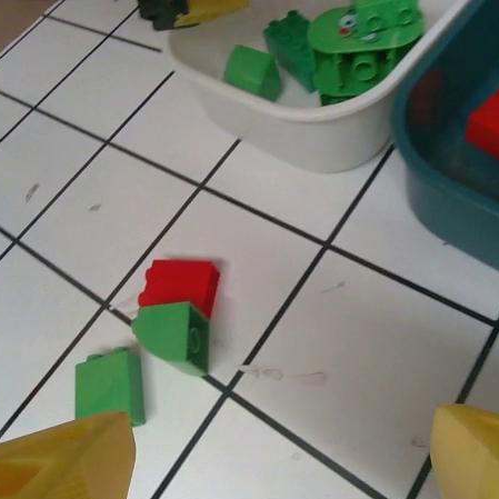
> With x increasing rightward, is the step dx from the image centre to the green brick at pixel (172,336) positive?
no
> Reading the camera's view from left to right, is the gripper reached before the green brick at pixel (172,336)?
no
